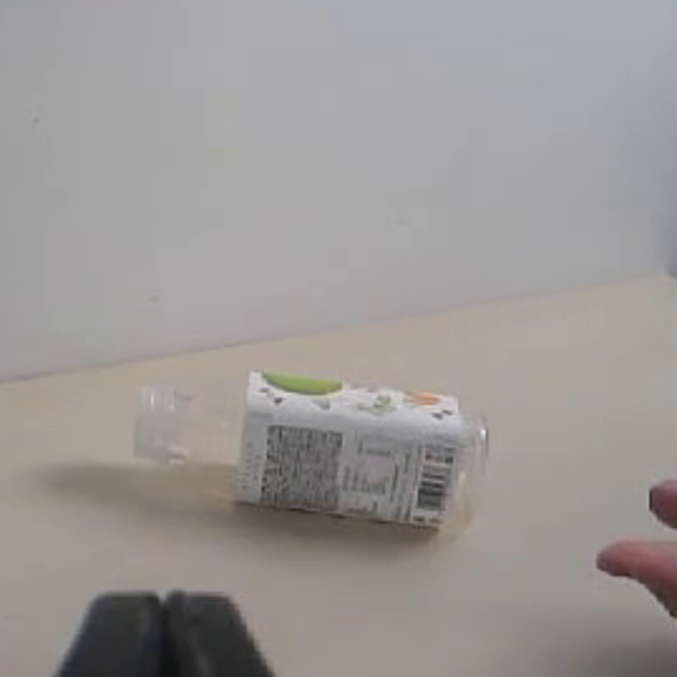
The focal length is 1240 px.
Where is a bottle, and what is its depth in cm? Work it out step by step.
Position in the image: (343, 451)
Endpoints: (134, 420), (483, 467)
Apparent size = sqrt((483 - 134)^2 + (467 - 420)^2) = 352 px
True size ≈ 18.3 cm
Depth = focal length * true size / apparent size = 1240 * 18.3 / 352 = 64.5 cm
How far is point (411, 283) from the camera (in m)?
0.932
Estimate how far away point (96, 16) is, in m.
0.706
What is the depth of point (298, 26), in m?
0.780
